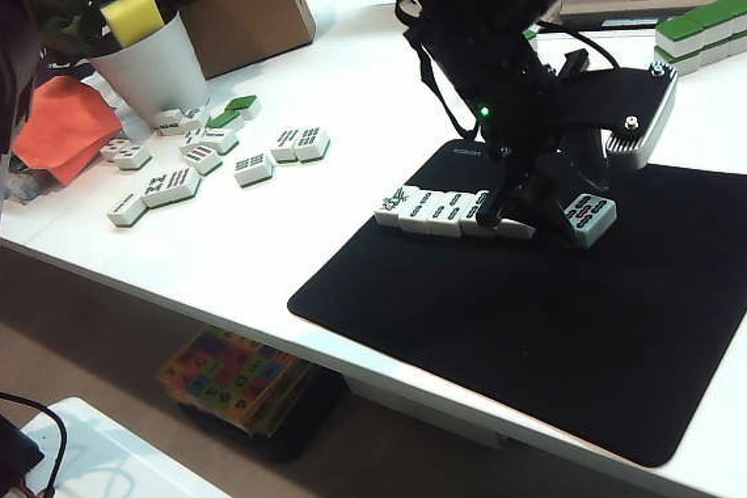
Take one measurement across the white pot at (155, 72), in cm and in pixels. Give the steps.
Physical span ≈ 13.3 cm
Edge pixels: (120, 95), (196, 56)
Span in the image = √((196 − 120)² + (95 − 56)²) = 85 px
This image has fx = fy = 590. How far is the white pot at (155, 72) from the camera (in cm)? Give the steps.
Depth = focal length × physical span / span in the image = 590 × 13.3 / 85 = 92.3 cm
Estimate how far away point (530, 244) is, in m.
0.527
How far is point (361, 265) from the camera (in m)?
0.578
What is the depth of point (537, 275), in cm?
49.8
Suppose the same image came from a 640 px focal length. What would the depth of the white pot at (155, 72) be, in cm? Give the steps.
Depth = focal length × physical span / span in the image = 640 × 13.3 / 85 = 100.1 cm
